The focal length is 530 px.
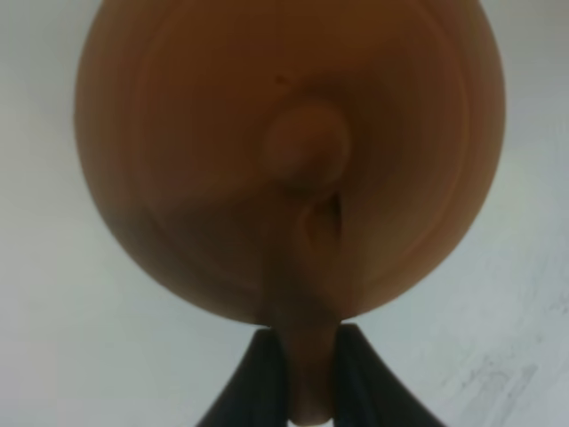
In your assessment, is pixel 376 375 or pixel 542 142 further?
pixel 542 142

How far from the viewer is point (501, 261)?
216 mm

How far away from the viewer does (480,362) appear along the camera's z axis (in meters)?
0.229

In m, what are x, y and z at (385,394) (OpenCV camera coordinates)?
(0.016, 0.028, 0.086)

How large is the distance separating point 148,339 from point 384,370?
0.471 feet

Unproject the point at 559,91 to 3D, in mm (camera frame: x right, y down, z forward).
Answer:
(103, -47, 200)

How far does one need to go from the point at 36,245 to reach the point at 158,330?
2.19 inches

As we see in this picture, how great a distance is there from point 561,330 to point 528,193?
65 mm

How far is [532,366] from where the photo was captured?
9.16 inches

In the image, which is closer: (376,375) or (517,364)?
(376,375)

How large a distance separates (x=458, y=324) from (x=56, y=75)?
0.583 ft

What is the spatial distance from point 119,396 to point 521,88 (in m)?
0.197

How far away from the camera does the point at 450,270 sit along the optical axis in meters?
0.214

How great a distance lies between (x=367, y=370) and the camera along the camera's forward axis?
9.4cm

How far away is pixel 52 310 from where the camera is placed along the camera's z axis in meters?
0.208

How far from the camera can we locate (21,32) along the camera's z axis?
17.4 cm

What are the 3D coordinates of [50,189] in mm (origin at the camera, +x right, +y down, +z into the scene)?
(-82, -10, 192)

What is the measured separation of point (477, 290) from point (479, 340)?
0.023 metres

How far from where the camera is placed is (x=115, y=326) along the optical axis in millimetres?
212

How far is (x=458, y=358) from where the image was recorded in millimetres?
227

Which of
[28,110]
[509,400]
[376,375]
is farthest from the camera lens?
[509,400]

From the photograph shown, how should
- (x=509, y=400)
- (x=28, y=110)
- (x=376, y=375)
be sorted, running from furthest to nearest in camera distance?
(x=509, y=400), (x=28, y=110), (x=376, y=375)
